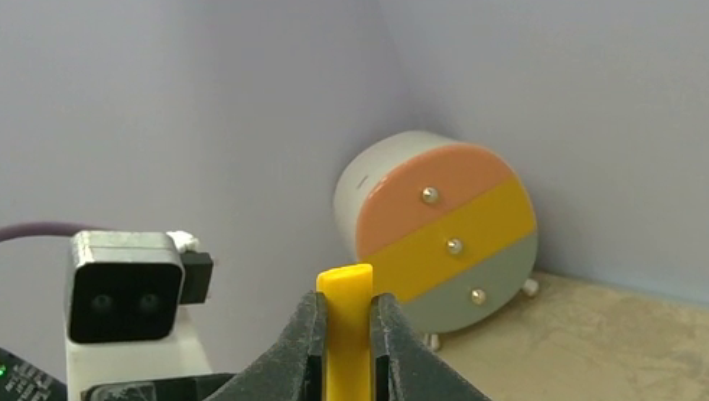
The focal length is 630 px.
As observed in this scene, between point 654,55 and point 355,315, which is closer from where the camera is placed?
point 355,315

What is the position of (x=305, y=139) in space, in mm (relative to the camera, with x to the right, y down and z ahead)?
(-68, -83, 870)

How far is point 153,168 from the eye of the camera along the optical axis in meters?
0.76

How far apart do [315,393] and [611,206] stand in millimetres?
750

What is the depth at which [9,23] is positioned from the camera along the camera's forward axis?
66.5 cm

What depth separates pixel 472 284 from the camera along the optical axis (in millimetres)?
791

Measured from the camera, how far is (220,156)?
0.80 metres

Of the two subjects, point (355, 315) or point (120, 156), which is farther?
point (120, 156)

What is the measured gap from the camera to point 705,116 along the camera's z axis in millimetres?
620

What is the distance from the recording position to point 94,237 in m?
0.26

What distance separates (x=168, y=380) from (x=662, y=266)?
2.198ft

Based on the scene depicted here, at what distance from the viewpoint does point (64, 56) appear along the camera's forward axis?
27.42 inches

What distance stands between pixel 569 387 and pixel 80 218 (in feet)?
1.92

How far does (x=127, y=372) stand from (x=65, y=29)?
1.839 ft

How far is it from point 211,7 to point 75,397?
632mm

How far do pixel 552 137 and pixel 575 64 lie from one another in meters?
0.11

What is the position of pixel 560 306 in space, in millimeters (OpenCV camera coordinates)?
(268, 139, 804)

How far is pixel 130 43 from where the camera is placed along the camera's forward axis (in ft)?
2.41

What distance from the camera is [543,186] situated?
0.84 m

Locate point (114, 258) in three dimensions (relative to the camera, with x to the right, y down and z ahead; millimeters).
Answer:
(-95, 23, 246)

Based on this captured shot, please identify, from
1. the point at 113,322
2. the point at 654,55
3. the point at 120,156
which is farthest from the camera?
the point at 120,156

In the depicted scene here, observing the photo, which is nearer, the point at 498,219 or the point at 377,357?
the point at 377,357

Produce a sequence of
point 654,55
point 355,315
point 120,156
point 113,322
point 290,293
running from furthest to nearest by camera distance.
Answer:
point 290,293 → point 120,156 → point 654,55 → point 113,322 → point 355,315
